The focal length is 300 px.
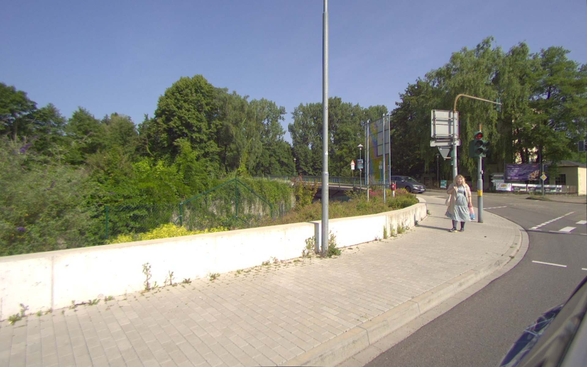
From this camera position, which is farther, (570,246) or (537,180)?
(537,180)

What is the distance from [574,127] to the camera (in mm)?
28944

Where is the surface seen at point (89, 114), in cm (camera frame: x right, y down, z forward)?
(-2922, -916, 4427)

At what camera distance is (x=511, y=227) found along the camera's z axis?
9696 millimetres

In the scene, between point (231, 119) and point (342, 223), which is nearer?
point (342, 223)

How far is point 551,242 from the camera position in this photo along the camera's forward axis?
7.49 meters

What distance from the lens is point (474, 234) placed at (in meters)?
8.36

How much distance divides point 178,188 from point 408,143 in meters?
33.1

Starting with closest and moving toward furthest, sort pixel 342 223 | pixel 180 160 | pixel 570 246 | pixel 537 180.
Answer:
pixel 342 223 < pixel 570 246 < pixel 180 160 < pixel 537 180

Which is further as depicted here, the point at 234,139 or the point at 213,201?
the point at 234,139

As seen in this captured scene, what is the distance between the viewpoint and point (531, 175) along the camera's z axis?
3261 centimetres

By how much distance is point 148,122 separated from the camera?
1900 inches

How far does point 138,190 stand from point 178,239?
184 inches

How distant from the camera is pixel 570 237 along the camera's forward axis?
8033 mm

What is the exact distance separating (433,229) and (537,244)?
2.32 meters

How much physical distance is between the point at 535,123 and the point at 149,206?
41.1 m

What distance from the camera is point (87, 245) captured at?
16.5 meters

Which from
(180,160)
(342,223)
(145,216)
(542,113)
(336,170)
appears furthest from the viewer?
(336,170)

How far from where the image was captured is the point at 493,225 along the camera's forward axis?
32.9ft

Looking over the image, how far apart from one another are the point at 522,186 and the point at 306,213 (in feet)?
112

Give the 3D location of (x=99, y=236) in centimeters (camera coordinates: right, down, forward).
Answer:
(-1085, 313, 1735)

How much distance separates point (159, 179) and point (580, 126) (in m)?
38.3

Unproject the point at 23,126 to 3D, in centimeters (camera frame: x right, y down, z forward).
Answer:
(-3719, -721, 4237)
